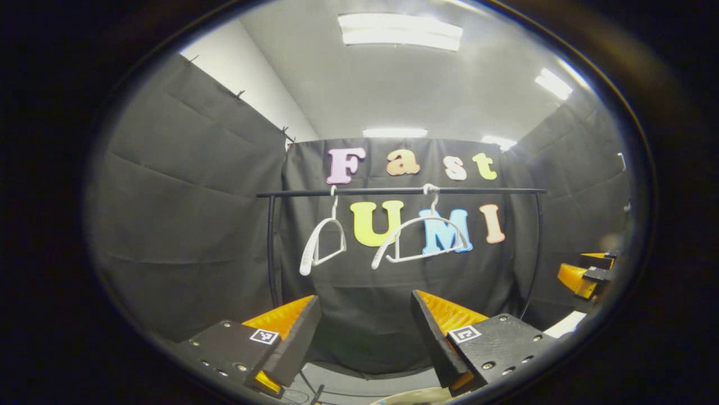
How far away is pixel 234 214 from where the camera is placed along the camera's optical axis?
2.769 ft

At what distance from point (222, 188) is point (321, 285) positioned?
0.819m

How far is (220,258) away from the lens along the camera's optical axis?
69.9 cm

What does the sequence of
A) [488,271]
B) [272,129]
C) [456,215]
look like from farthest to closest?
[272,129], [456,215], [488,271]

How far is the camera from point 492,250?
2.608ft

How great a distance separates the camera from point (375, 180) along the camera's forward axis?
1249 millimetres

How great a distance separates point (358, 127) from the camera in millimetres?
2959

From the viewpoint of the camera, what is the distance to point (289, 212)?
3.929 ft

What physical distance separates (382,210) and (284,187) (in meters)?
0.760

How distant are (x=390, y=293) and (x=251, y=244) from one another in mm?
864

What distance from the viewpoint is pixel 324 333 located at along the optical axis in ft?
2.522

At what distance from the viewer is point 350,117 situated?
2.683 meters

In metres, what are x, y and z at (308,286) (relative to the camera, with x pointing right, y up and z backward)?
(-0.292, -0.532, -0.909)

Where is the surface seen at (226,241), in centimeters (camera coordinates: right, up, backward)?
(-72.0, -22.7, -75.7)

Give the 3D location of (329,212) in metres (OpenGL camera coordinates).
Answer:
(-0.195, -0.062, -1.160)

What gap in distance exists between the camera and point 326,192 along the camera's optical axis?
18.26 inches

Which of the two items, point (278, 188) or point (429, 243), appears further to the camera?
point (278, 188)

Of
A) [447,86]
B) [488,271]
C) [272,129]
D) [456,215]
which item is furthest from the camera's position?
[447,86]

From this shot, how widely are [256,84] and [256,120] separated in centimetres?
76.2

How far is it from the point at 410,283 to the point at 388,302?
163 millimetres

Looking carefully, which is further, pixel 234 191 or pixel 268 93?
pixel 268 93

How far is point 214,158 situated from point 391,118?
268.4 centimetres

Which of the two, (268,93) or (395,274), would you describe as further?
(268,93)
